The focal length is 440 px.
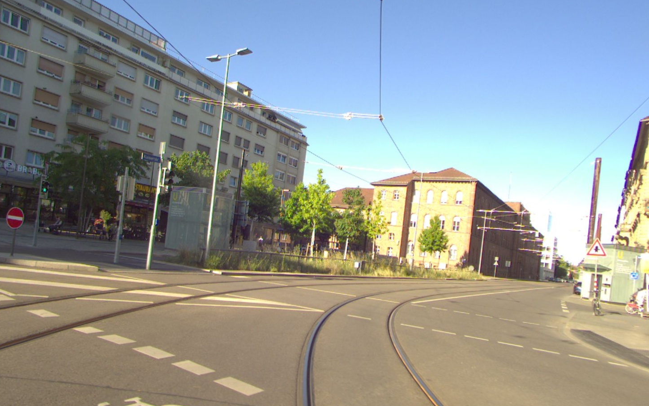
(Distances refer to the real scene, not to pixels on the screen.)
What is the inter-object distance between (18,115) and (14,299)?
3918 centimetres

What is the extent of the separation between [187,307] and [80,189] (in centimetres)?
2624

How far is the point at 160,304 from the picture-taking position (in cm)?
900

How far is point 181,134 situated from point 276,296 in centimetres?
4560

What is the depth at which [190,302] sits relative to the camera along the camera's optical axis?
9.90 meters

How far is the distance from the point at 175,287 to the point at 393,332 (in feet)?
21.5

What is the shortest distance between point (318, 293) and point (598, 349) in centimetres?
847

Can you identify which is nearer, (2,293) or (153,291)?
(2,293)

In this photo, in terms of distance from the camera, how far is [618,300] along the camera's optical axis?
34.4 metres

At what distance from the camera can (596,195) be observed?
143 feet

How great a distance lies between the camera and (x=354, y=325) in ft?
30.9

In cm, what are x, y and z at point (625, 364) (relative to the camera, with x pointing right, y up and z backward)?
(628, -325, -920)

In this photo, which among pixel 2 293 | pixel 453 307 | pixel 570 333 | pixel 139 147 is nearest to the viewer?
pixel 2 293

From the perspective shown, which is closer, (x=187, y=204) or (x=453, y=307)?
(x=453, y=307)

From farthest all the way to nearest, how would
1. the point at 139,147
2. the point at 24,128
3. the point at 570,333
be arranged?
1. the point at 139,147
2. the point at 24,128
3. the point at 570,333

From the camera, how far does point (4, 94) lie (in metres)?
38.6

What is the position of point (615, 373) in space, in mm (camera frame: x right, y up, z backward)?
(5323, -3006, -8043)

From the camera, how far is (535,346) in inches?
389

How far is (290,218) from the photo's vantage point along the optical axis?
50.7 m

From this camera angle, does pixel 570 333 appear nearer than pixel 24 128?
Yes

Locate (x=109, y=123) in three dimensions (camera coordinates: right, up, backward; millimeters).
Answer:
(-22548, 7890, -46337)

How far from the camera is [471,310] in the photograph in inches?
648

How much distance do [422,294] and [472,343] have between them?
12.5m
